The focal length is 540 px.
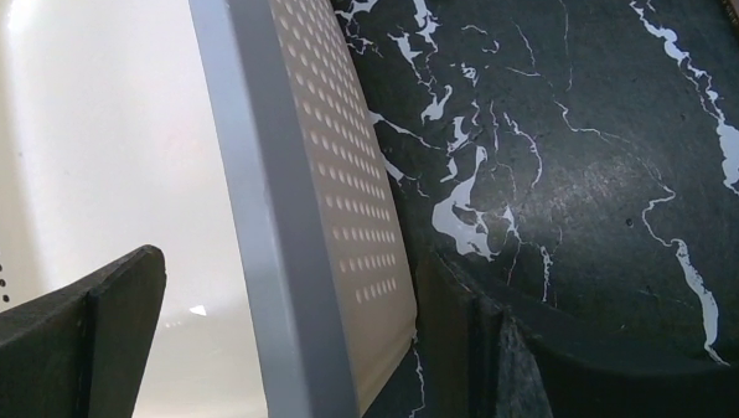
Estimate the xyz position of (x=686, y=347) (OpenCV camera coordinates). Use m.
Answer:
(0.143, 0.063, 0.258)

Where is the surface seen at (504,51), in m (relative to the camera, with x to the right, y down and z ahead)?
(0.070, -0.083, 0.286)

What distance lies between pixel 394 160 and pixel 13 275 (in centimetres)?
24.9

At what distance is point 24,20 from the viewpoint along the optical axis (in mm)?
356

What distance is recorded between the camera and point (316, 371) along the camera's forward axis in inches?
4.44

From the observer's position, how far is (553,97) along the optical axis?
0.279m

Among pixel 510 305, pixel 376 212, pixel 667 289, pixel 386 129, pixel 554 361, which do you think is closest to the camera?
pixel 554 361

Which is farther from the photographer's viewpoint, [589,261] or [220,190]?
[220,190]

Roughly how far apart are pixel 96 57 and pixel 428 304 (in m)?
0.308

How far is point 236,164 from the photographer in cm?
11.7

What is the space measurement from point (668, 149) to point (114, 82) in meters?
0.320

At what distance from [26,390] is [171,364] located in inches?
10.25

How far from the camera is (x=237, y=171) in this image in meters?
0.117

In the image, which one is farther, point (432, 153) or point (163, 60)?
point (163, 60)

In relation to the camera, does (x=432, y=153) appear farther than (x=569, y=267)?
Yes

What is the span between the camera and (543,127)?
27.9 centimetres

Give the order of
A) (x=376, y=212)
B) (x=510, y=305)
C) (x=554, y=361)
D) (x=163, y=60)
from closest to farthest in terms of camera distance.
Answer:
1. (x=554, y=361)
2. (x=510, y=305)
3. (x=376, y=212)
4. (x=163, y=60)

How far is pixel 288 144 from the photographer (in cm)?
12.3

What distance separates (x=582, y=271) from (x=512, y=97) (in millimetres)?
93

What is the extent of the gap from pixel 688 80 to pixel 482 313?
8.85 inches

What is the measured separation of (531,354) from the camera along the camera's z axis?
0.079m

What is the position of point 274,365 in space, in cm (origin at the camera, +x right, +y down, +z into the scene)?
(-2.0, 3.3, 11.2)

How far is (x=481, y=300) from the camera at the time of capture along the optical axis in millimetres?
102
